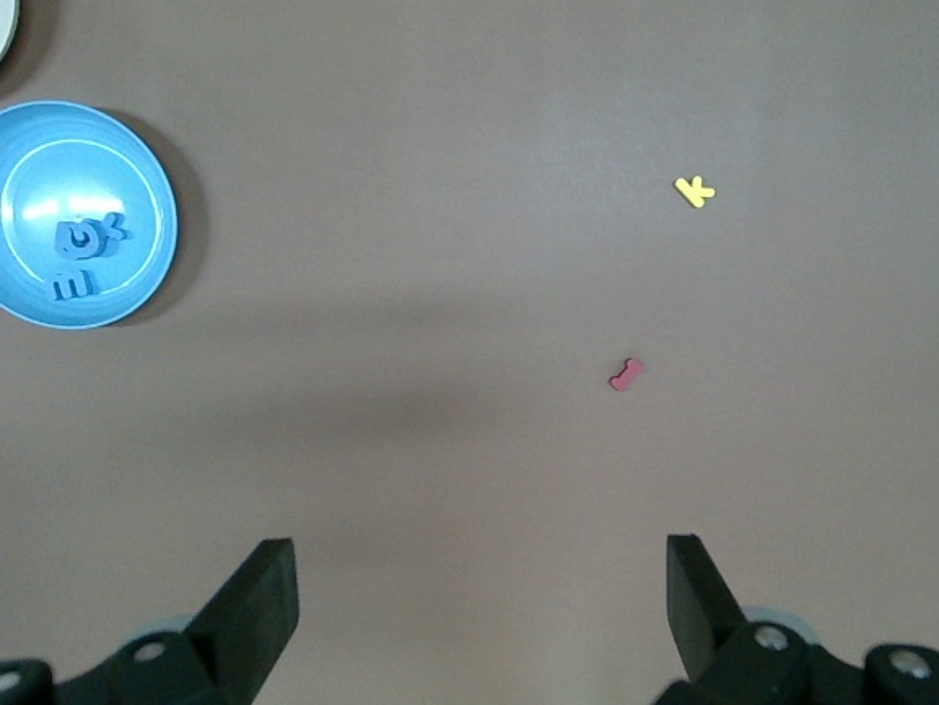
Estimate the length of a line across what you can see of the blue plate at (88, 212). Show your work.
Real span ~ 19.0 cm
Opposite edges: (88, 108), (88, 326)
Span in pixels = 326 - 108 = 218 px
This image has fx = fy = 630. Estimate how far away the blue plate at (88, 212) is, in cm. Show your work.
Distance from the camera = focal length * real span / span in pixels = 630 * 19.0 / 218 = 54.9 cm
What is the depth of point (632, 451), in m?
0.615
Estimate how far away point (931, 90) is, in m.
0.575
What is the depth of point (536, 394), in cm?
60.4
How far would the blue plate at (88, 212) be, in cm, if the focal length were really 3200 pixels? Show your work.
Distance from the camera = focal length * real span / span in pixels = 3200 * 19.0 / 218 = 278.9 cm
